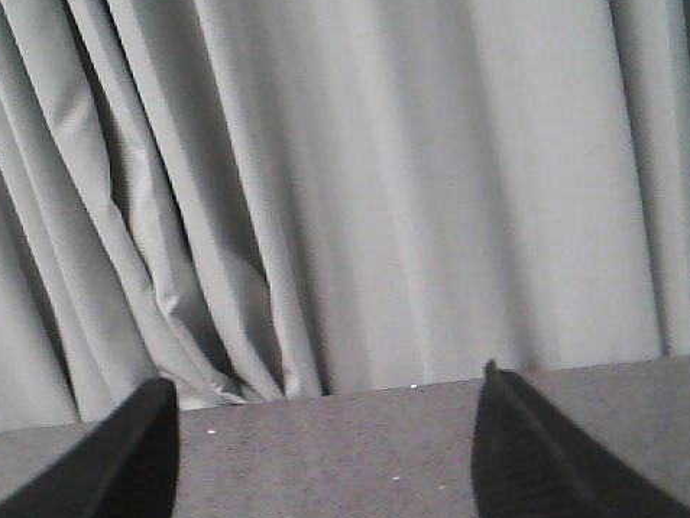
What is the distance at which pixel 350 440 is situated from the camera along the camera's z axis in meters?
0.680

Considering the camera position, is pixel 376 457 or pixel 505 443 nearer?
pixel 505 443

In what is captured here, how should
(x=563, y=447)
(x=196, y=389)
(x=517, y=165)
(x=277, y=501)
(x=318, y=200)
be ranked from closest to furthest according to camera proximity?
(x=563, y=447)
(x=277, y=501)
(x=517, y=165)
(x=318, y=200)
(x=196, y=389)

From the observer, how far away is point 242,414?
767 mm

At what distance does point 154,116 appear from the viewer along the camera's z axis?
0.667m

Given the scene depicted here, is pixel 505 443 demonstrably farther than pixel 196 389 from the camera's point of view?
No

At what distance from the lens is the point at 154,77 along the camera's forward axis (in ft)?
2.135

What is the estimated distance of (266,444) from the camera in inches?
27.67

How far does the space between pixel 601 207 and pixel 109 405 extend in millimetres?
569

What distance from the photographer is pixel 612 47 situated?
61.0cm

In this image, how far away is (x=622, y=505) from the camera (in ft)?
0.253

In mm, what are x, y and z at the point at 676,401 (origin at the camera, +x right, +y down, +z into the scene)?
(290, 124, 636)

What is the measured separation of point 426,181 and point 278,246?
0.529ft

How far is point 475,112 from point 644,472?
33.9cm

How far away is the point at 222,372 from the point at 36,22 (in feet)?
1.302

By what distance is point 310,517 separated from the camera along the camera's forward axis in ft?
1.934

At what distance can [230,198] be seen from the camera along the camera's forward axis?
719mm

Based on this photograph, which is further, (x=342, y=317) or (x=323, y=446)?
(x=342, y=317)

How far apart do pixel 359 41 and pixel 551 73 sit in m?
0.174

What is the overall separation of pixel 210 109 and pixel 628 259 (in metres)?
0.428

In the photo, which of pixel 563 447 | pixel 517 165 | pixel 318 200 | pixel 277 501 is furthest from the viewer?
pixel 318 200

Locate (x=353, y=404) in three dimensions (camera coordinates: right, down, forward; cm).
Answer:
(0.9, 15.0, 74.1)

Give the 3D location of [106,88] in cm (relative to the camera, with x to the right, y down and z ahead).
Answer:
(-22.8, -16.2, 66.9)
